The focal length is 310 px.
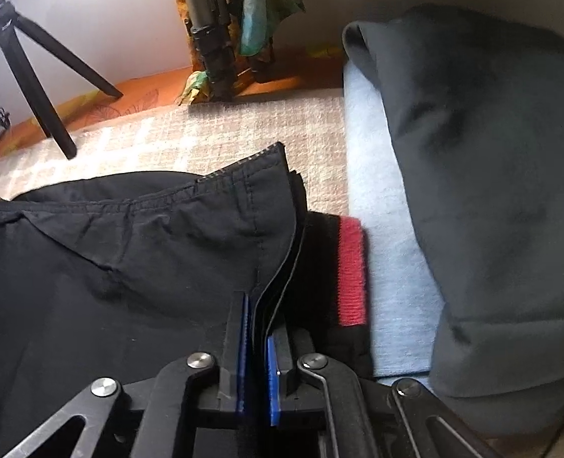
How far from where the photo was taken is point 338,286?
0.13 m

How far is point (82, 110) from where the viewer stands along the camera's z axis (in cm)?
29.0

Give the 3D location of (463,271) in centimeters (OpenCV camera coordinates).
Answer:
(6.1, 1.4, 9.1)

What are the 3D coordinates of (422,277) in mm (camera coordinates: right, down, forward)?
(59, 20, 120)

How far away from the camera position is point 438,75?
12.4 cm

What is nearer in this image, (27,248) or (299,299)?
(299,299)

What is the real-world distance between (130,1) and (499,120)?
0.31 metres

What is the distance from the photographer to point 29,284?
6.31 inches

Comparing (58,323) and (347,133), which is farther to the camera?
(347,133)

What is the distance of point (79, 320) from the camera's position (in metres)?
0.15

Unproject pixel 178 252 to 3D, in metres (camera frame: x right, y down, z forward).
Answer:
(-0.051, 0.012, 0.147)

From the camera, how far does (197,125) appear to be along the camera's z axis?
0.23m

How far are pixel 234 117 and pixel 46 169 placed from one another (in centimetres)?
20.3

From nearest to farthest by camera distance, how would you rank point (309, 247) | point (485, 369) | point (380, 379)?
point (485, 369)
point (380, 379)
point (309, 247)

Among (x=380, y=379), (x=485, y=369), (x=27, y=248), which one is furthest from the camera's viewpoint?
(x=27, y=248)

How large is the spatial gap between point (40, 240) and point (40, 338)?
0.07 meters

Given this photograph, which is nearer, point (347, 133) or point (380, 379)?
point (380, 379)

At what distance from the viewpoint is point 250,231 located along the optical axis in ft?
0.44

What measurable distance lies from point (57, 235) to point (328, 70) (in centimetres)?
25.3

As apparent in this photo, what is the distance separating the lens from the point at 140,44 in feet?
0.85

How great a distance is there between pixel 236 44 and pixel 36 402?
27.8 centimetres

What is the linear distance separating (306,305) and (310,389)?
2.07 inches

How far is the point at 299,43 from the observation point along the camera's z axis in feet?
0.89
